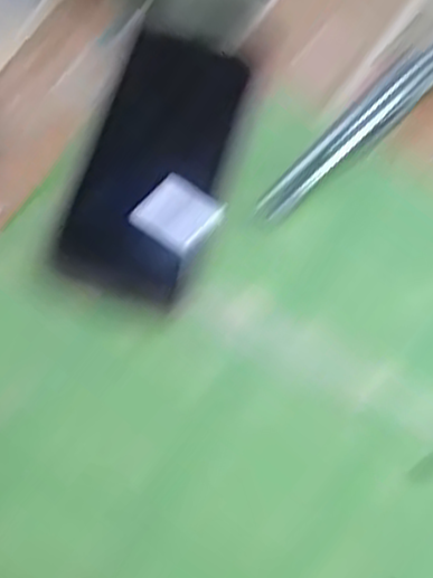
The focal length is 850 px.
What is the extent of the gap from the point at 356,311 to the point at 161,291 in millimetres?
96

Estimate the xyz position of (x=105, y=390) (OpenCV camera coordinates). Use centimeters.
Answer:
(-5.3, 4.9, 40.1)

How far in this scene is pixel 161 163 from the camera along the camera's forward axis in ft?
1.455

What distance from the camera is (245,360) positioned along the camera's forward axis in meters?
0.409

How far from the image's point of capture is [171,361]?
40.8cm

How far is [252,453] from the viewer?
39.3 centimetres

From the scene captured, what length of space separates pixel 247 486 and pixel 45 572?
3.97 inches

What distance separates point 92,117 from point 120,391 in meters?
0.148

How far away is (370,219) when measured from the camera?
447 millimetres

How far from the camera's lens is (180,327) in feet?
1.361

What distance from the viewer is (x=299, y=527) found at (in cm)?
38.0

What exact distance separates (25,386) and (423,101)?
259 millimetres

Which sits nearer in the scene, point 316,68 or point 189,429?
point 189,429

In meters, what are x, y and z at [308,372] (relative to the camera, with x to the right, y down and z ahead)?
(0.044, 0.041, 0.407)

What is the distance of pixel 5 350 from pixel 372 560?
199mm

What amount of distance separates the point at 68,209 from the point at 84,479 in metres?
0.134

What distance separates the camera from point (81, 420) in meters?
0.394

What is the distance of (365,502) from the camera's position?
385mm

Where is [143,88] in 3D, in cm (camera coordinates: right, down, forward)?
(-3.8, -10.0, 45.5)

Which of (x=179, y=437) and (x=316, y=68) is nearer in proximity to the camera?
(x=179, y=437)
